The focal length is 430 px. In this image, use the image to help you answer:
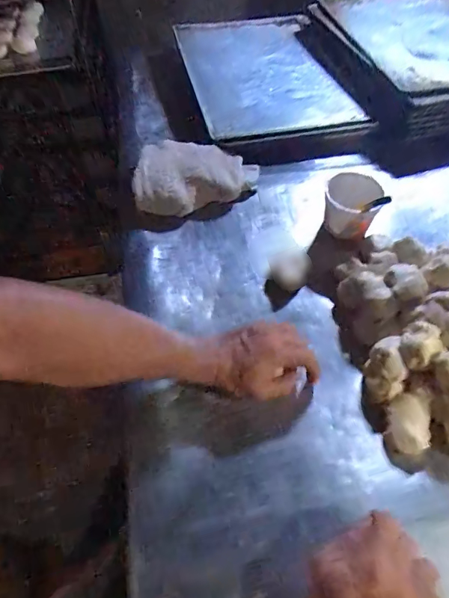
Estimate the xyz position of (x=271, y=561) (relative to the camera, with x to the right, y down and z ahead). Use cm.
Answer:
(4.6, 26.1, 43.3)

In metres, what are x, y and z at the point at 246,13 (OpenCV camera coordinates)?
(0.051, -0.661, 0.980)

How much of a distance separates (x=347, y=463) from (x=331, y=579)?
0.459 ft

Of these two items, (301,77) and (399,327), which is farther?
(301,77)

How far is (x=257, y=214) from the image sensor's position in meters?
0.74

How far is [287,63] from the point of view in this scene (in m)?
0.91

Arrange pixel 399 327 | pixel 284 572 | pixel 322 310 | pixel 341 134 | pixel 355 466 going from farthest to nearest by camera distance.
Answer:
1. pixel 341 134
2. pixel 322 310
3. pixel 399 327
4. pixel 355 466
5. pixel 284 572

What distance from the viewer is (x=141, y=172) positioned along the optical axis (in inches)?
27.62

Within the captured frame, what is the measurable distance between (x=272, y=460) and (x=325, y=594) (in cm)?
14.3

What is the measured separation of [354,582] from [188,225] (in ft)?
1.74

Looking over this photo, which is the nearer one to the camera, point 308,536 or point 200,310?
point 308,536

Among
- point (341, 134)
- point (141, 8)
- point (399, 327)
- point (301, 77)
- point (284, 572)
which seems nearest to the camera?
point (141, 8)

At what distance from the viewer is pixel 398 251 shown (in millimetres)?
619

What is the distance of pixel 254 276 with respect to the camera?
2.186ft

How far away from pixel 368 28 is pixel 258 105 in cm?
29.5

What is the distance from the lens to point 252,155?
0.79m

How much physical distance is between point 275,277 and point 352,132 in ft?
1.21

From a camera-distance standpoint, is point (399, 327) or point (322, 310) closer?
point (399, 327)

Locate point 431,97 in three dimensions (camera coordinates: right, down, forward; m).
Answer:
(0.378, -0.369, 0.777)

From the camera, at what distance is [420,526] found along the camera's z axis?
454 mm

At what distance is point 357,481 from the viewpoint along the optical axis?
0.48 m

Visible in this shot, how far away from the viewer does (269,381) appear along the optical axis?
20.23 inches

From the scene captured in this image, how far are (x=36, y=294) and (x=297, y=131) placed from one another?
24.32 inches
